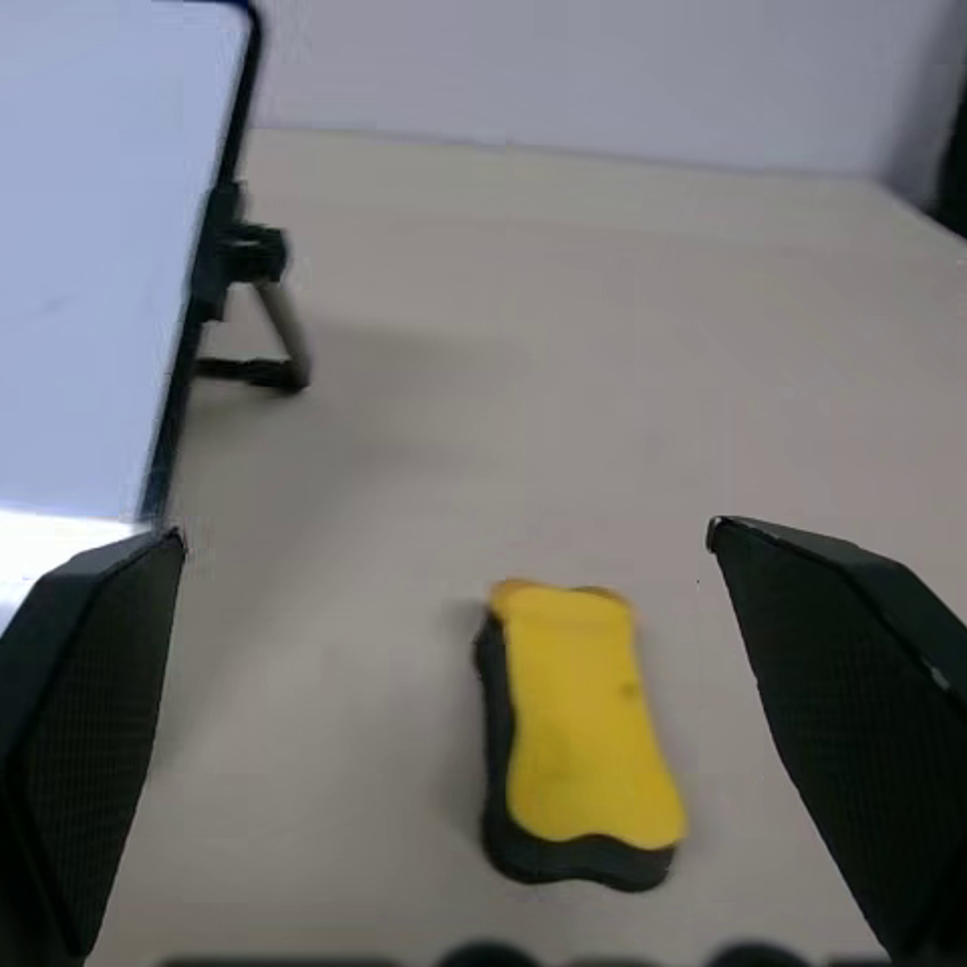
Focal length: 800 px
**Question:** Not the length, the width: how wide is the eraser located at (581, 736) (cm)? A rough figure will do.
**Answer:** 4

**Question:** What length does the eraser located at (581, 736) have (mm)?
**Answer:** 78

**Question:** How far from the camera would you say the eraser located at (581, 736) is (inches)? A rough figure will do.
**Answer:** 8

